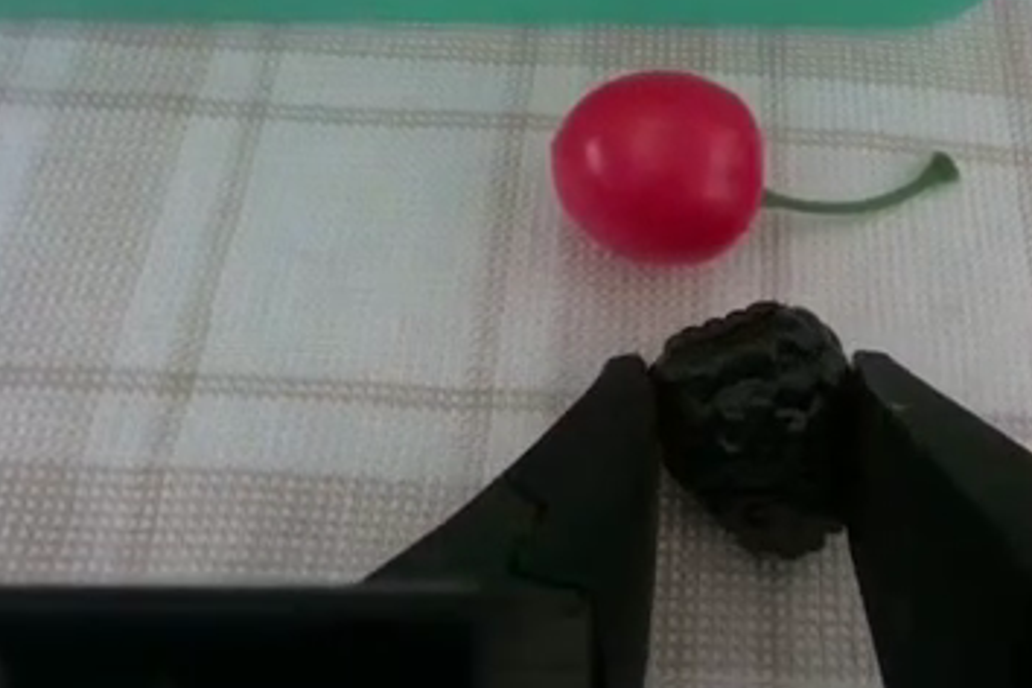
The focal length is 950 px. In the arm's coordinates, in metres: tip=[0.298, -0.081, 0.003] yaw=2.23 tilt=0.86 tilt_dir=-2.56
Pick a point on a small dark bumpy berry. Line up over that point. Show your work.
Small dark bumpy berry: at (753, 418)
Going straight down, the gripper lands at: (728, 407)
Error right in the image ≈ 0.000 m
Error up in the image ≈ -0.005 m
Image right, in the arm's axes = (cos(yaw), sin(yaw)) = (cos(2.23), sin(2.23)) = (-0.612, 0.790)
Image up, in the arm's axes = (-sin(yaw), cos(yaw)) = (-0.790, -0.612)
Move = error right * image right + error up * image up = 0.000 * (-0.612, 0.790) + (-0.005) * (-0.790, -0.612) = (0.004, 0.003) m
Target = tip + move = (0.298, -0.081) + (0.004, 0.003) = (0.302, -0.078) m
Length of the move = sqrt(0.004^2 + 0.003^2) = 0.005 m
Lined up before the move (within 0.02 m)? 0.005 < 0.02, so yes
